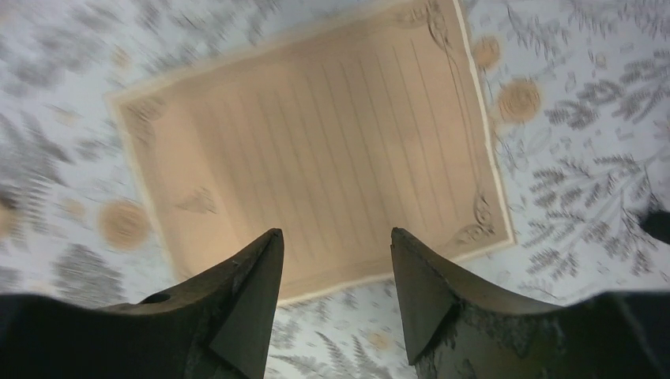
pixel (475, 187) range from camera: 24 centimeters
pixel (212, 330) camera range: 7 centimeters
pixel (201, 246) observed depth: 26 centimeters
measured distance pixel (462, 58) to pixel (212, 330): 22 centimeters
